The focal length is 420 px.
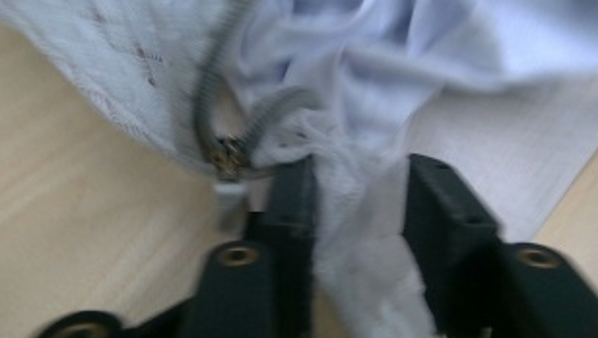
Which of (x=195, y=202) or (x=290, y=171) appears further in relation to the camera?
(x=195, y=202)

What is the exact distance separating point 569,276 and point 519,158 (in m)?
0.095

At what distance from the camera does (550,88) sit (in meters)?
0.160

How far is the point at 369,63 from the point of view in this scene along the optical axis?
129 millimetres

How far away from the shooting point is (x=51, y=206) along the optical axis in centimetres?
13.3

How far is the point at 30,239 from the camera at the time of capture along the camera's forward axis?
12.9 cm

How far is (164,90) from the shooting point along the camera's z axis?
0.102 metres

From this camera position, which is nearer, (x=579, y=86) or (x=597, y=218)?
(x=597, y=218)

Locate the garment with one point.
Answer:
(455, 8)

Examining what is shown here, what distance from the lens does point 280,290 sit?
7.6cm

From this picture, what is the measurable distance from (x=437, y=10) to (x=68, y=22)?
0.359ft

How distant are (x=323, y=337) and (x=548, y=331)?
0.214 ft

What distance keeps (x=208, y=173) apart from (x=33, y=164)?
0.067 meters

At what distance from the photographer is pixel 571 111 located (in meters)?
0.156

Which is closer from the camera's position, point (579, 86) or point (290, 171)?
point (290, 171)

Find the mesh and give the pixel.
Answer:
(354,251)

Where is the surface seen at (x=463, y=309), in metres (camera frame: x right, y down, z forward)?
(0.029, 0.025, 0.073)

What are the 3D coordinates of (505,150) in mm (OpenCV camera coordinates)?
(75, -7, 147)

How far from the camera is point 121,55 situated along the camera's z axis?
4.16 inches
